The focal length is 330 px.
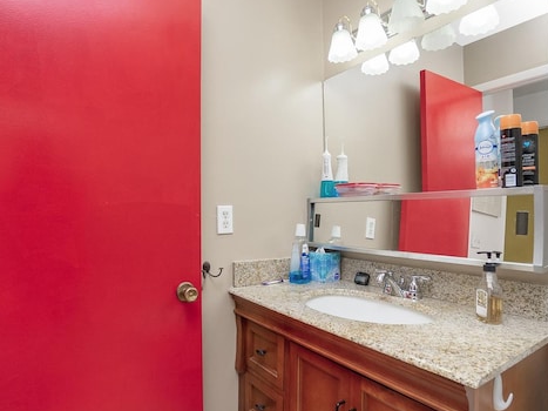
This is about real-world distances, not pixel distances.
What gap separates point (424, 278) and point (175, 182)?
101cm

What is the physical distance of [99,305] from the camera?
1.03 meters

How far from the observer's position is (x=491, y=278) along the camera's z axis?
102 cm

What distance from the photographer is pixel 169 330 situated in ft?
3.80

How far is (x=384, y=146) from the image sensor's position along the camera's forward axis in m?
1.56

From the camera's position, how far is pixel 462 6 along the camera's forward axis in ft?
4.26

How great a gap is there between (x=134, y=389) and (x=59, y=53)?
110 cm

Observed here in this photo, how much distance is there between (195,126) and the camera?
1.24 m

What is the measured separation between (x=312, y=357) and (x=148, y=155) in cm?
87

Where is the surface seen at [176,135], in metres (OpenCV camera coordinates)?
(-0.35, -0.25, 1.19)

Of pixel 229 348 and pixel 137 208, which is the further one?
pixel 229 348

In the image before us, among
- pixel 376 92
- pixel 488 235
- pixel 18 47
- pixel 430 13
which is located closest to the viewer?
pixel 18 47

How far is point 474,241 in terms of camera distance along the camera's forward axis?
1.18 meters

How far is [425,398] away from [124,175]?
1047 mm

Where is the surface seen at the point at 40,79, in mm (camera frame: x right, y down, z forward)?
(-689, -370, 953)

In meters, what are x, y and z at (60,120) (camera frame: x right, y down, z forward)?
(-0.65, -0.26, 0.98)

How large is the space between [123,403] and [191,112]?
104cm

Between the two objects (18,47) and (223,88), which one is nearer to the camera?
(18,47)

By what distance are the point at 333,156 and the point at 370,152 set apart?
0.62 feet

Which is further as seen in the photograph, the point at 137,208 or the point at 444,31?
the point at 444,31

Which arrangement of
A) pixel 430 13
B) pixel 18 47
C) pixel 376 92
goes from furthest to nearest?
pixel 376 92 → pixel 430 13 → pixel 18 47

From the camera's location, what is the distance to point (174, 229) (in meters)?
1.17

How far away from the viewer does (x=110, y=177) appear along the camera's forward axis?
1.06 metres
